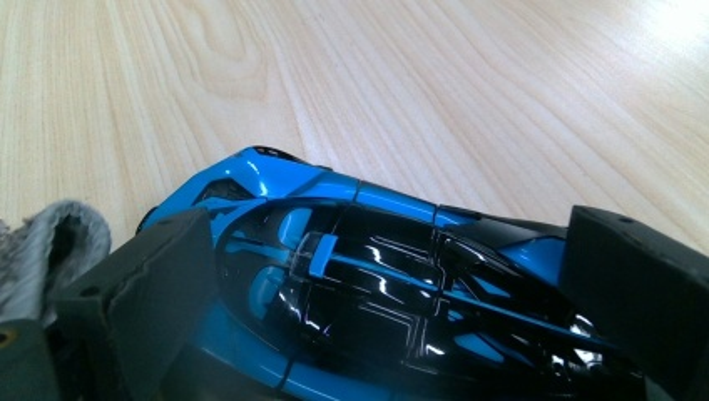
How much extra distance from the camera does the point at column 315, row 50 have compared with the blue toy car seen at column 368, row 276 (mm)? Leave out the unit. 97
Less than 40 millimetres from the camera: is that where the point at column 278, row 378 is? no
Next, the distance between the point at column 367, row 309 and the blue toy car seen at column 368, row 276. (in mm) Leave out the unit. 8
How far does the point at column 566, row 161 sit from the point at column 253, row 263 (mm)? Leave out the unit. 128
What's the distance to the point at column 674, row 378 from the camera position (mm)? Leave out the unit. 60
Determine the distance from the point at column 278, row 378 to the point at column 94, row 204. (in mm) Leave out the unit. 103
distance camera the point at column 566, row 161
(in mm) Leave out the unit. 147
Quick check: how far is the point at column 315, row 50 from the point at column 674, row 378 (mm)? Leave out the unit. 175
